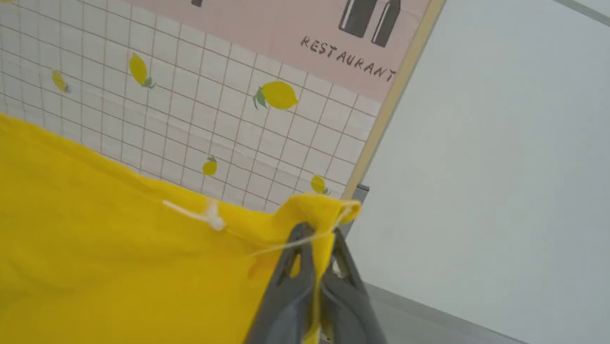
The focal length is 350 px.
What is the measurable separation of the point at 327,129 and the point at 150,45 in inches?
14.71

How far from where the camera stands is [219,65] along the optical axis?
0.68m

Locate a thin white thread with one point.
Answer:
(218, 224)

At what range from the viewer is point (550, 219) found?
84.0cm

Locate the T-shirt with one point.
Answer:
[100,265]

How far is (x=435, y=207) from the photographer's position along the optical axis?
88.1cm

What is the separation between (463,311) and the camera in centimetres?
98.8

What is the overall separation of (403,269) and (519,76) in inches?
21.78

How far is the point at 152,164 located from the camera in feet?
2.58

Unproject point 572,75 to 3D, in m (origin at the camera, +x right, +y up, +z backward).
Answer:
(0.544, 0.196, -0.715)

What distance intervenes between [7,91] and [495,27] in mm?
1056

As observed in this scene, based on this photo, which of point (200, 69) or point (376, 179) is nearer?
point (200, 69)

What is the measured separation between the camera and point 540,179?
0.81 metres

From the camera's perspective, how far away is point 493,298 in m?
0.95

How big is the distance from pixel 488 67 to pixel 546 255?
1.676ft

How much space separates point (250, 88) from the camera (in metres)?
0.68

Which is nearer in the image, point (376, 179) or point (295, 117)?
point (295, 117)

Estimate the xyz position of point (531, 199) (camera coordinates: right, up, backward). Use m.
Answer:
(0.542, -0.065, -0.829)

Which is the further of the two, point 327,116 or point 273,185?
point 273,185
